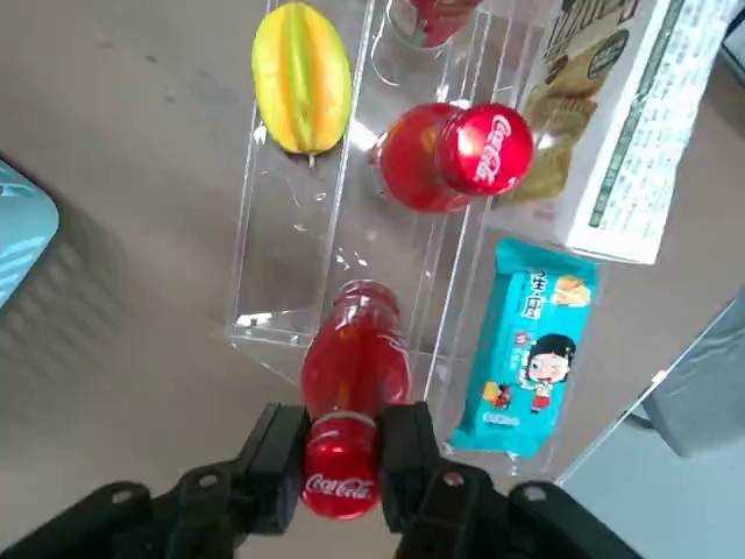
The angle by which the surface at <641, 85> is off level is 27°.
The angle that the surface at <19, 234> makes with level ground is 84°.
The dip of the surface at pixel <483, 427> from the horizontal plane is 15°.
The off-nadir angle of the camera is 13°.
